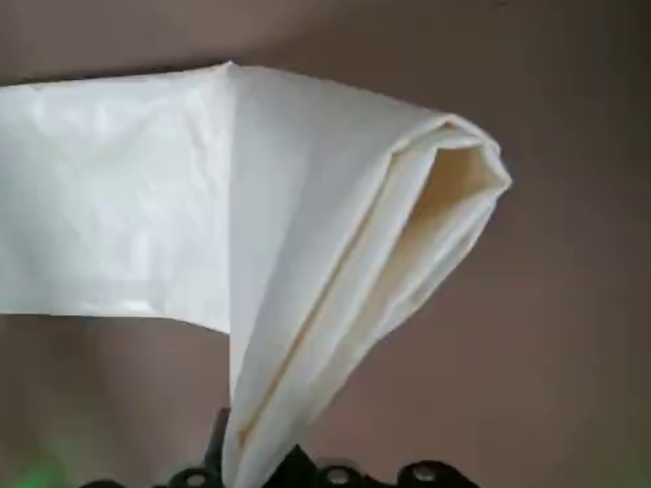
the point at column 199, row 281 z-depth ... 50.5cm
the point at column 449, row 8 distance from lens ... 38.5cm
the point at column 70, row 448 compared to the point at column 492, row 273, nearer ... The point at column 492, row 273
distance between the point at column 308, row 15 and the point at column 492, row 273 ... 26.5cm
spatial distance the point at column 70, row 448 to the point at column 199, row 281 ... 34.8cm
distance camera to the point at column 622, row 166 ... 41.2cm
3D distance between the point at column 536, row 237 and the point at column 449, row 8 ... 19.6cm
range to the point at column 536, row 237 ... 44.4cm
